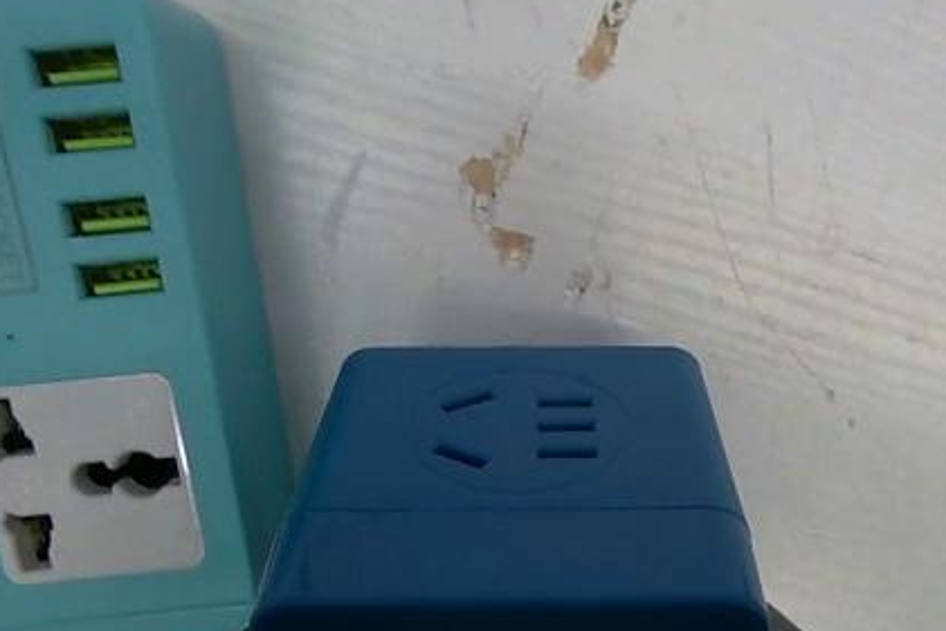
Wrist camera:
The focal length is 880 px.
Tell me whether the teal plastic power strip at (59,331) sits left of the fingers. yes
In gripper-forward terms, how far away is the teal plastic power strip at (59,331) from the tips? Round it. Around 3cm to go.
